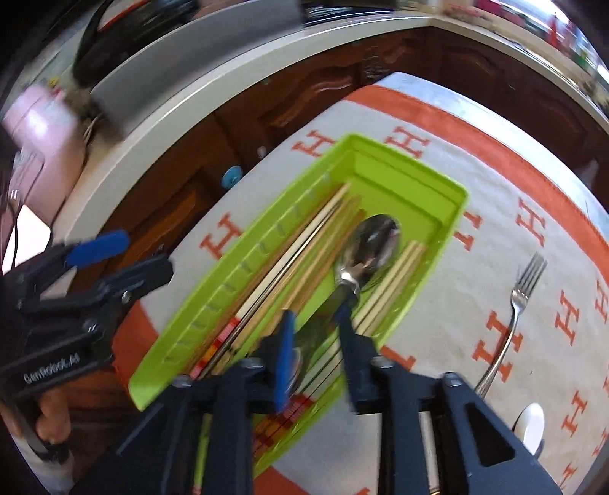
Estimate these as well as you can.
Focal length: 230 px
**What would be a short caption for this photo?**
Robot grippers over a kitchen table with utensils

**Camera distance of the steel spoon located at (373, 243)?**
Estimated at 15.9 centimetres.

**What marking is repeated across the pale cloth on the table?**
The cloth has a repeated orange letter H on it.

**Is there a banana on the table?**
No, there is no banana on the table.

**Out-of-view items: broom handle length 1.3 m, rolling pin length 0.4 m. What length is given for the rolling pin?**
The rolling pin's length is given as 0.4 m.

